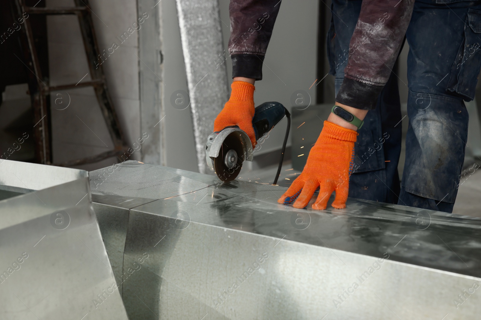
Does the orange knit glove @ column 326, row 170 fall at a range of less than 2 m from the camera? Format: JSON
Answer:
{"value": true}
Does the black power cord @ column 283, row 146 fall at a range of less than 2.3 m from the camera? Format: JSON
Answer:
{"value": true}
Does the grinder cutting disc @ column 229, row 158 fall at a range of less than 0.7 m from the camera? Format: JSON
Answer:
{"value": false}
